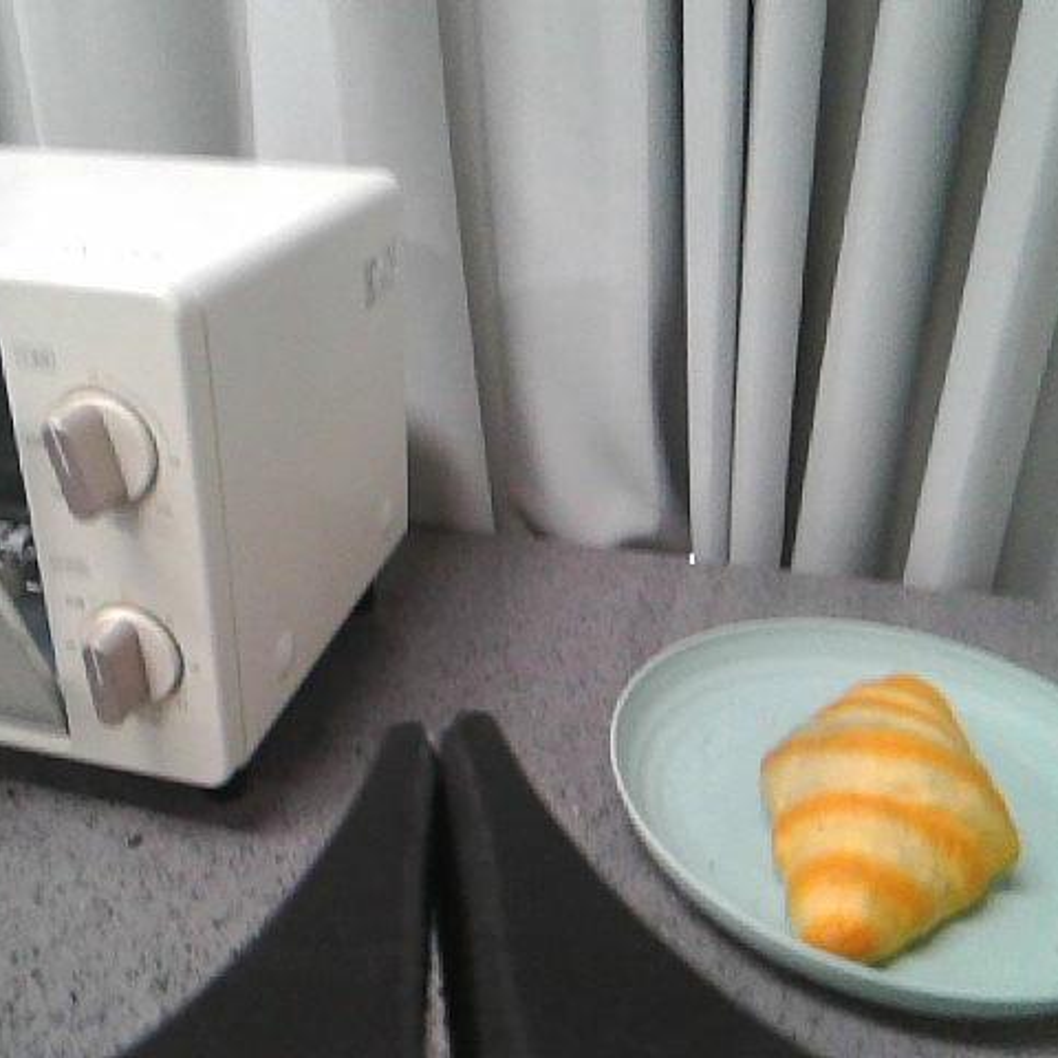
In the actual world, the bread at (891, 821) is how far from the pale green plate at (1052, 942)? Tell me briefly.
That's roughly 65mm.
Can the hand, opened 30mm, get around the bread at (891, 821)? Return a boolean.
false
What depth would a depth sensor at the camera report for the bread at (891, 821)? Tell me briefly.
Somewhere near 346mm.
